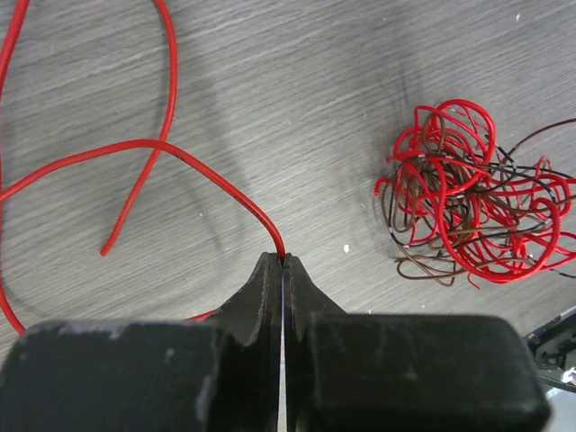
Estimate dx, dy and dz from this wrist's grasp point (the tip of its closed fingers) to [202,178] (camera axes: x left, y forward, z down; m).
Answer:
(0.041, 0.032, -0.038)

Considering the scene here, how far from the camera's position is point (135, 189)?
171mm

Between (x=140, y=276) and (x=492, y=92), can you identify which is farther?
(x=492, y=92)

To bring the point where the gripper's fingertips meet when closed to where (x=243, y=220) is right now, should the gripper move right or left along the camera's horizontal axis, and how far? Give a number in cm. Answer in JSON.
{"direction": "left", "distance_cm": 2.2}

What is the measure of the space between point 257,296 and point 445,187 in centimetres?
12.3

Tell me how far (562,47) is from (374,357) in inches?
11.35

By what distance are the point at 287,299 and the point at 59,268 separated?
0.139 metres

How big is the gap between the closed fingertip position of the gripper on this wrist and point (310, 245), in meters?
0.072

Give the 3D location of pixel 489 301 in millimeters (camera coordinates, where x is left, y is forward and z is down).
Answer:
(-174, 305, 73)

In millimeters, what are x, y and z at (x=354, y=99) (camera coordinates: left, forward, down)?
(-36, 193, -65)

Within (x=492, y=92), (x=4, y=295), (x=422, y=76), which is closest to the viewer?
(x=4, y=295)

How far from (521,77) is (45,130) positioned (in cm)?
27.2

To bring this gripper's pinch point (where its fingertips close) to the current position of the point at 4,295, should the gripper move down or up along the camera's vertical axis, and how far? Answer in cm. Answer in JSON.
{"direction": "down", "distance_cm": 2.0}

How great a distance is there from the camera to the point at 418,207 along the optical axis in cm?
20.7

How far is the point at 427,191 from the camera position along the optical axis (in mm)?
186

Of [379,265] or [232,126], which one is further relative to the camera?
[379,265]

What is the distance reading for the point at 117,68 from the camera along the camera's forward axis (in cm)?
15.1

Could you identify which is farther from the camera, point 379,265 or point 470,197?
point 379,265

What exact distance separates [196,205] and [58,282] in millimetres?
78

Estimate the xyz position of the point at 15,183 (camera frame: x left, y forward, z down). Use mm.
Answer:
(121, 154, -15)

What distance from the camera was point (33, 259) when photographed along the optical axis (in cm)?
16.8

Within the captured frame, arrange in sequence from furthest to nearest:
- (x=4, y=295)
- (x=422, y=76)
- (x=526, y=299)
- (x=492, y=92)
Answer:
1. (x=526, y=299)
2. (x=492, y=92)
3. (x=422, y=76)
4. (x=4, y=295)

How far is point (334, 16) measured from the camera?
17.4 centimetres

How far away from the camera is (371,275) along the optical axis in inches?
9.69

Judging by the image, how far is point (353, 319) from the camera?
35 millimetres

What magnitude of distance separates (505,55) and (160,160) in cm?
21.4

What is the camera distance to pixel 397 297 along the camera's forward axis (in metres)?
0.263
